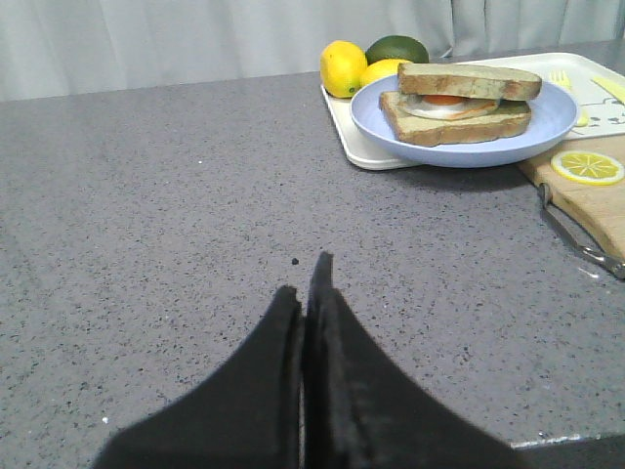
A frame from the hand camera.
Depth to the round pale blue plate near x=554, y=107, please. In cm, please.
Maybe 50.1 cm.
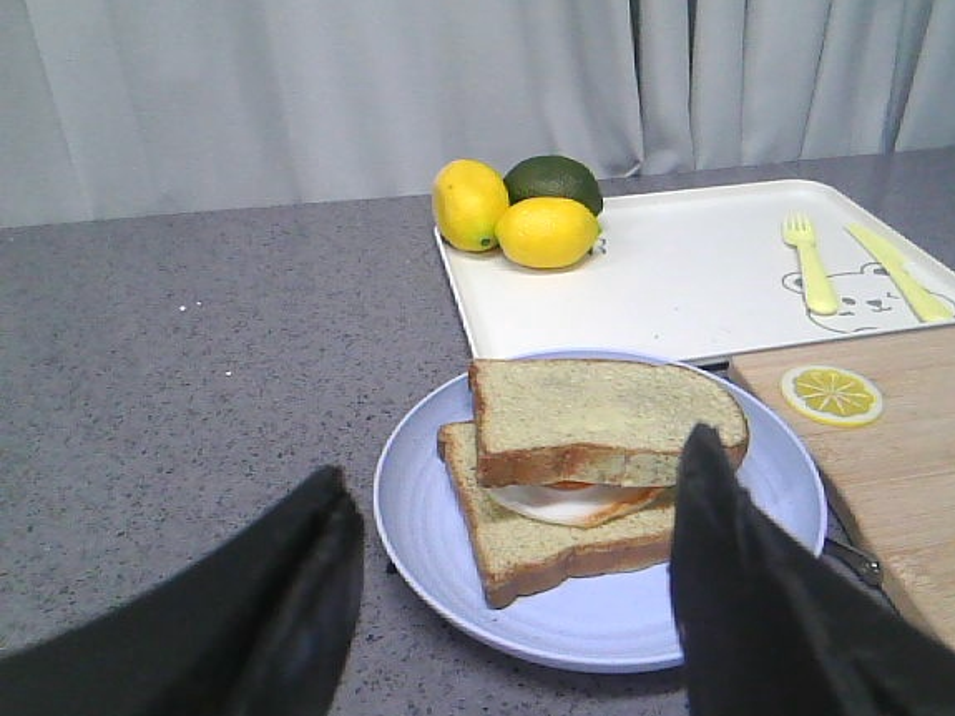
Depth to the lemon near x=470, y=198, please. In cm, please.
Maybe 65.0 cm.
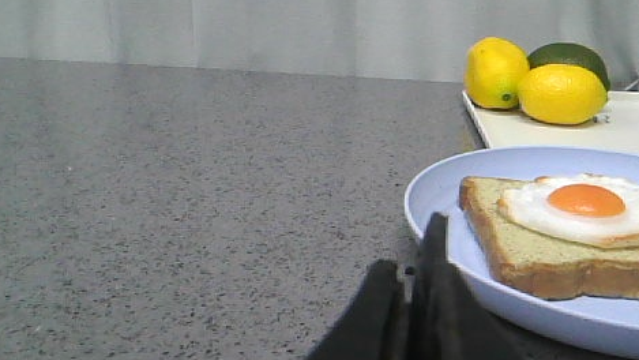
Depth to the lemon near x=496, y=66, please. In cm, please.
Maybe 63.5 cm.
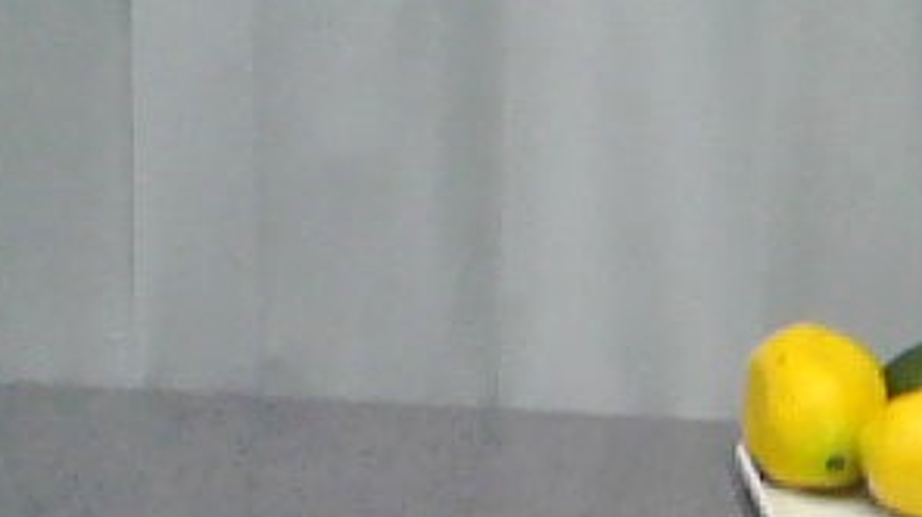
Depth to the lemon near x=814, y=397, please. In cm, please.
Maybe 65.1 cm.
